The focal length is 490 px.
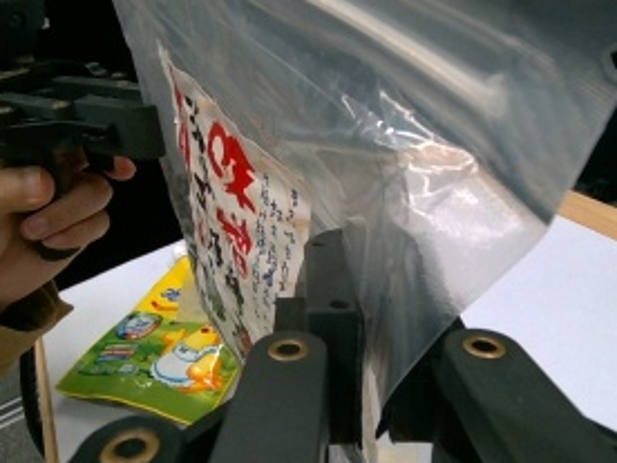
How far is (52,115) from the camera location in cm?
21.4

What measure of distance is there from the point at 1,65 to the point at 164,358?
0.797 ft

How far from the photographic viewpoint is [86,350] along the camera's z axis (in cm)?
45.5

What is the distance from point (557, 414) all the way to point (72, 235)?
289 millimetres

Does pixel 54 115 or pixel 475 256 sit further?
pixel 54 115

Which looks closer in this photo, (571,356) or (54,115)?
(54,115)

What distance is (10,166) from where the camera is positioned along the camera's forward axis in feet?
0.818

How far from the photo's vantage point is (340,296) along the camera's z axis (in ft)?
0.272

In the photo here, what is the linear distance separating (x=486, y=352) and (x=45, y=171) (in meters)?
0.244

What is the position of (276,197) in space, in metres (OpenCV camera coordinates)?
(-0.008, -0.009, 0.126)

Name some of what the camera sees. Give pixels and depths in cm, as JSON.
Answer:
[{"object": "bag", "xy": [378, 112], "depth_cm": 8.5}]

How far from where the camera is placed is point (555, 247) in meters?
0.461

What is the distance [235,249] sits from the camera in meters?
0.168

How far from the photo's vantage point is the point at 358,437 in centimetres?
8.3

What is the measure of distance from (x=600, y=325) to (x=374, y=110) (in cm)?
37.7

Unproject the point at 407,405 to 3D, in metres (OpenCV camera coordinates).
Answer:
(0.017, 0.029, 0.080)

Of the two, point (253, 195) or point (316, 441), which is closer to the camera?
point (316, 441)

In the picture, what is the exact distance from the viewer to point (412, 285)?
0.254 ft
